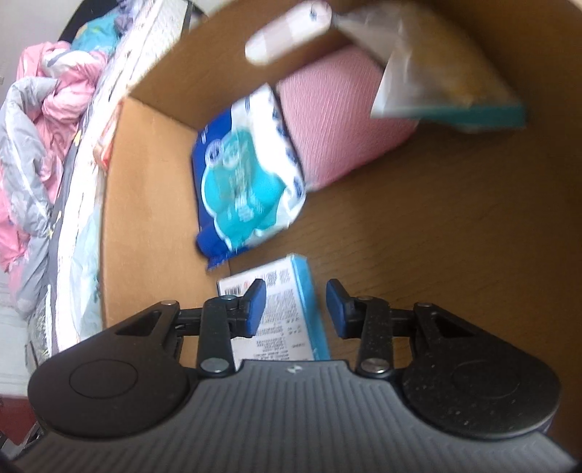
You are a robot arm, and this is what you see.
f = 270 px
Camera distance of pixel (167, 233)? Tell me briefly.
Estimated at 180 mm.
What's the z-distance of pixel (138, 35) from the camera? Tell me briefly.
Its depth is about 697 mm.
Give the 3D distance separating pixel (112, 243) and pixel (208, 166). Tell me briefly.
About 96 mm, straight-line.
